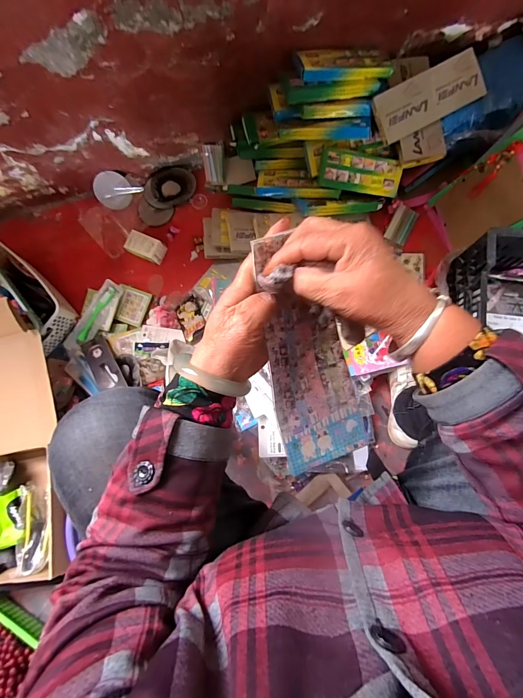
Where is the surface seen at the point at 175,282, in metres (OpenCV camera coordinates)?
(-0.223, -0.172, 0.860)

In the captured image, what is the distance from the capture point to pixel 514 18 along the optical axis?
0.67 meters

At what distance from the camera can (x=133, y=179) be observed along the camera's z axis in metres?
0.86

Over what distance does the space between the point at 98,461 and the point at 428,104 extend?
0.84 metres

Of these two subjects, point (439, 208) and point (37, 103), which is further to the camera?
point (439, 208)

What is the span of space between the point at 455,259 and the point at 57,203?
1.01m

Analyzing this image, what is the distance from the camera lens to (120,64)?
1.960 ft

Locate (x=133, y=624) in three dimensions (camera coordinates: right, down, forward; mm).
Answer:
(-84, 182, 220)

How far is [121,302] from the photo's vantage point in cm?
84.8

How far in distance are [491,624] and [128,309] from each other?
860 mm

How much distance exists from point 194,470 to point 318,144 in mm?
695

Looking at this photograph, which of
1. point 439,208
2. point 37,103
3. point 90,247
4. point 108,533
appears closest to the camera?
point 108,533

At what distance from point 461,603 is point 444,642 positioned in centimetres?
2.3

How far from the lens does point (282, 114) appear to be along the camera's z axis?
67.2cm

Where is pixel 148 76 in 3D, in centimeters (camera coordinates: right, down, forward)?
(-21.3, -51.3, 62.8)

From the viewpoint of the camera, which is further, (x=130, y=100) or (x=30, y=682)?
(x=130, y=100)

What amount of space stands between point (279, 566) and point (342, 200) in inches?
28.10

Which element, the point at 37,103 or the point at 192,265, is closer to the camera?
the point at 37,103

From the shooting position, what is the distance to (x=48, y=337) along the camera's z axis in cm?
80.9

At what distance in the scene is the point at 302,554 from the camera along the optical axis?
0.803 ft

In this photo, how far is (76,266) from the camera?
94.6 cm

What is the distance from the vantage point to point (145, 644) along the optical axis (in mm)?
204

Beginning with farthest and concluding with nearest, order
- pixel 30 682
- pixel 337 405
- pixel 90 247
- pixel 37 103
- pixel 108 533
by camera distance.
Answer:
pixel 90 247
pixel 37 103
pixel 337 405
pixel 108 533
pixel 30 682
